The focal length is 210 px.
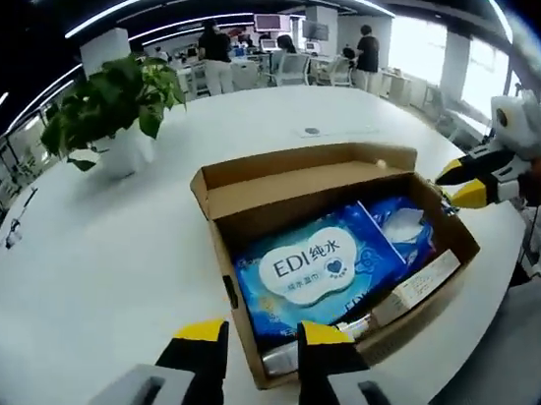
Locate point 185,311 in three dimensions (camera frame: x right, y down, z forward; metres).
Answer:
(-0.101, 0.126, 0.205)

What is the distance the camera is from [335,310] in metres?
0.174

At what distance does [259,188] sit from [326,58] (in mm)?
3582

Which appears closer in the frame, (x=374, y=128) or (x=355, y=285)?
(x=355, y=285)

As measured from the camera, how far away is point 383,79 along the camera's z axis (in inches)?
125.17

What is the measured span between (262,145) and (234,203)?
0.943 feet

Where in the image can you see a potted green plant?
(121,102)

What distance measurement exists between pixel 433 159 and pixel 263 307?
626 millimetres

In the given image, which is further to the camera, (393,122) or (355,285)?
(393,122)

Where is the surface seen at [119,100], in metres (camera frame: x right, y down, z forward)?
(-0.283, -0.207, 0.284)

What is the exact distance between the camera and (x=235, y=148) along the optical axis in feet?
1.533

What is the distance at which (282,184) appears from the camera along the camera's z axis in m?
0.275

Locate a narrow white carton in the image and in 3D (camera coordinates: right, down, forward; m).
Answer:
(416, 284), at (0.147, 0.076, 0.156)

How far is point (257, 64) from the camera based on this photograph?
98.49 inches

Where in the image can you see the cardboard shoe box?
[305,183]

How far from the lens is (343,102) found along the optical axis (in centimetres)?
77.7

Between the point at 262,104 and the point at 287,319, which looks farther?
the point at 262,104

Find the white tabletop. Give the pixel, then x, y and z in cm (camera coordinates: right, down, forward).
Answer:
(88, 266), at (-31.4, 9.9, 24.0)

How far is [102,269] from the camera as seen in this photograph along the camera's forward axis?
23.8 centimetres

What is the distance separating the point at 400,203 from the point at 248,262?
215 millimetres

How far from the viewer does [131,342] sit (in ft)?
0.546
